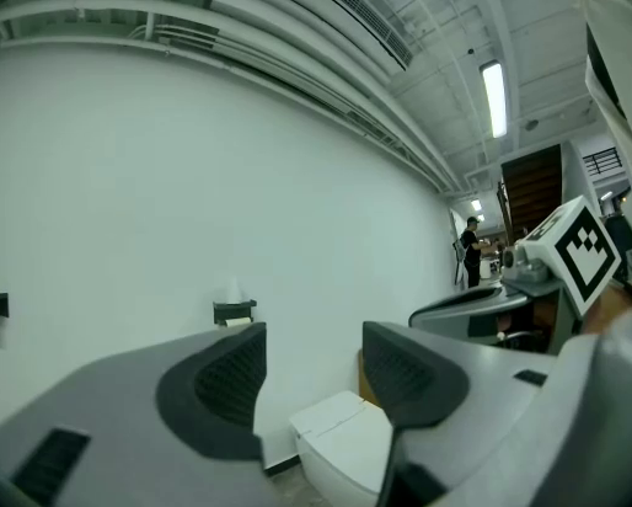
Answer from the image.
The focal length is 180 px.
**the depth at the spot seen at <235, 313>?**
approximately 0.698 m

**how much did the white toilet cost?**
i can't tell what it cost from a photo.

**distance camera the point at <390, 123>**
approximately 1.396 m

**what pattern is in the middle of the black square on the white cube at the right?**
checkered

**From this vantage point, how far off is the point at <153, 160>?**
approximately 0.591 m

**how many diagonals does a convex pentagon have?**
a convex pentagon has five diagonals.

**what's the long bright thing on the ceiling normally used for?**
lighting up the room

